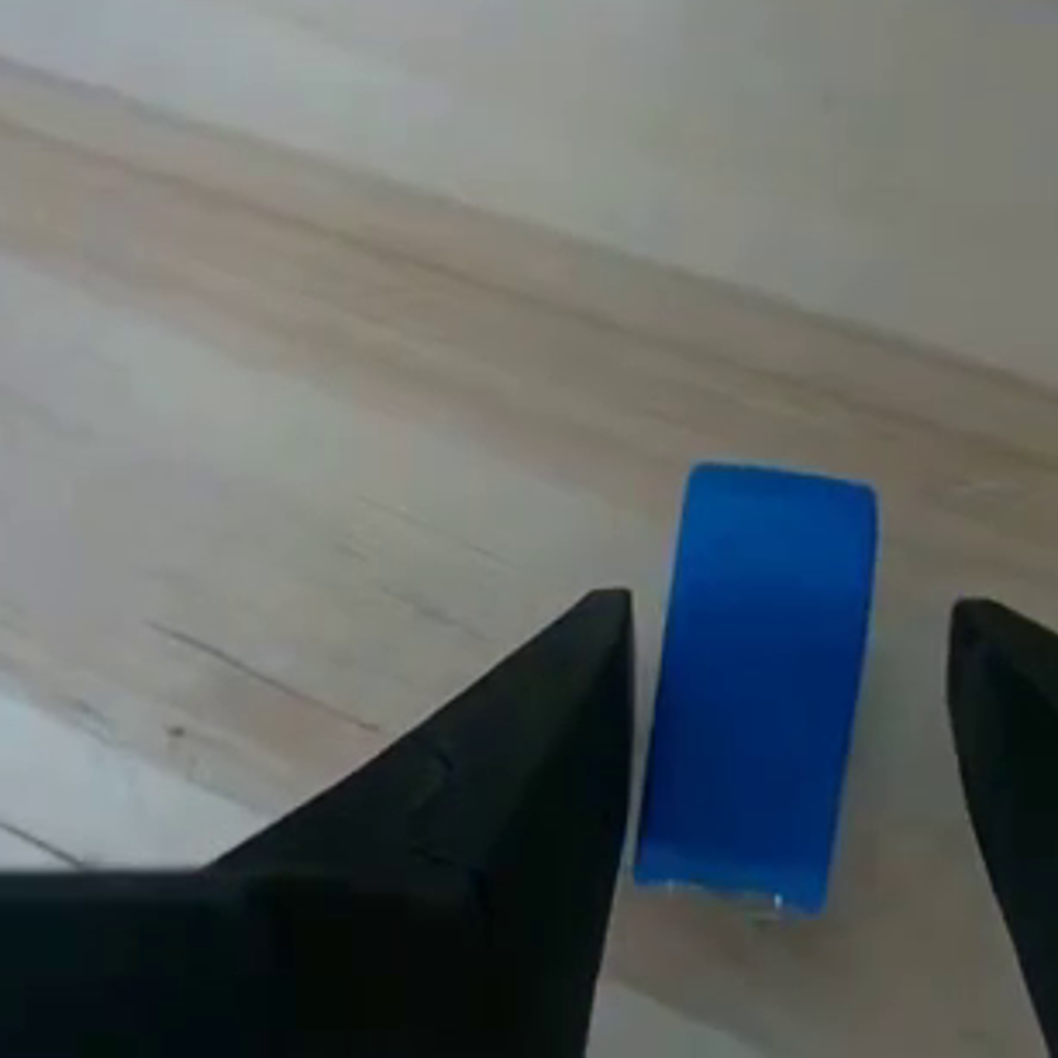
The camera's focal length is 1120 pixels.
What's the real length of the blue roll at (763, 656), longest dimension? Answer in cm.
3.9

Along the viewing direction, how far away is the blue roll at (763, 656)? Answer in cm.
10.3

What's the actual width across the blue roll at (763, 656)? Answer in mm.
18

